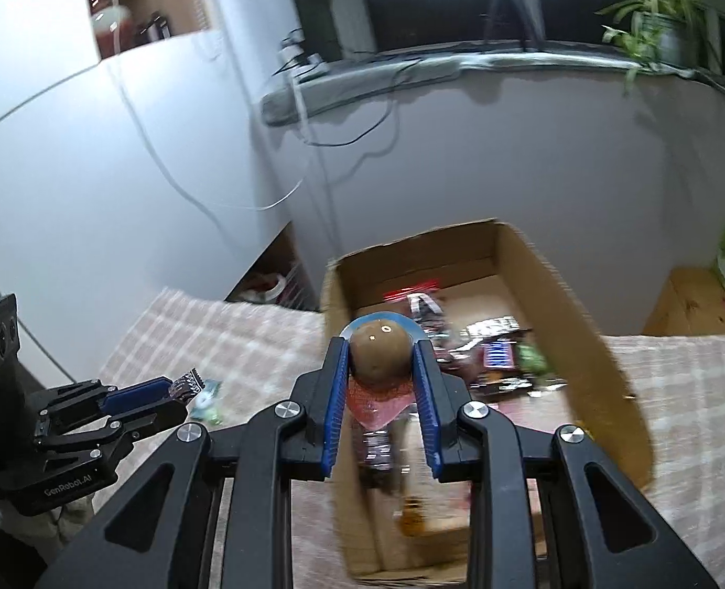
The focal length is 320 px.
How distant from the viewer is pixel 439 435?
0.073 meters

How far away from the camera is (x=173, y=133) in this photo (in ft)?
1.479

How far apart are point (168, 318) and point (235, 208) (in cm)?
31.6

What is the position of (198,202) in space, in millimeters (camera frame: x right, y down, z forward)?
(-312, -168, 538)

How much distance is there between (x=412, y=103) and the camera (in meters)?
0.504

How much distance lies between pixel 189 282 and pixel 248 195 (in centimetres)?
24.0

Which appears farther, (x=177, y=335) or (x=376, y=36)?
(x=376, y=36)

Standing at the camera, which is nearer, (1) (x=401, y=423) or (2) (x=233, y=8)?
(1) (x=401, y=423)

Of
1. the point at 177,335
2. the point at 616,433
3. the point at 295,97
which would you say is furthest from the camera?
the point at 295,97

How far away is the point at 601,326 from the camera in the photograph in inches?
26.89

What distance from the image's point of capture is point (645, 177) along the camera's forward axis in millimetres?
406

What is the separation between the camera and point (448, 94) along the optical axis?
469 millimetres

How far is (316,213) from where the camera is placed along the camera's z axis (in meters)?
0.762

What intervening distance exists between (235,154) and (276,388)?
0.532 metres

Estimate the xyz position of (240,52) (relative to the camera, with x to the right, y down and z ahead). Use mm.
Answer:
(-279, -521, 524)

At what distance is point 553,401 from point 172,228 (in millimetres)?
585

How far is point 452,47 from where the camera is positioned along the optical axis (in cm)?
94.8
